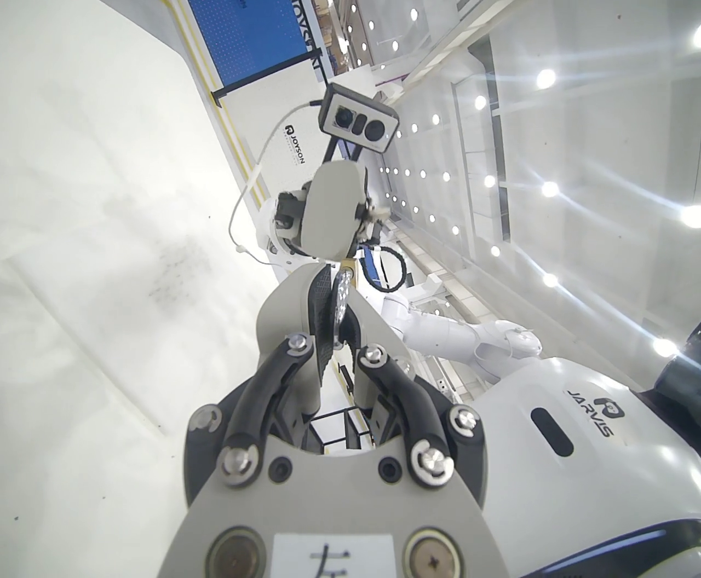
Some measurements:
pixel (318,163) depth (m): 2.9
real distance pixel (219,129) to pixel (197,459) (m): 3.1
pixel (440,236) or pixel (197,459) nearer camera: pixel (197,459)
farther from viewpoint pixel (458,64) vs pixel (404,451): pixel (458,64)
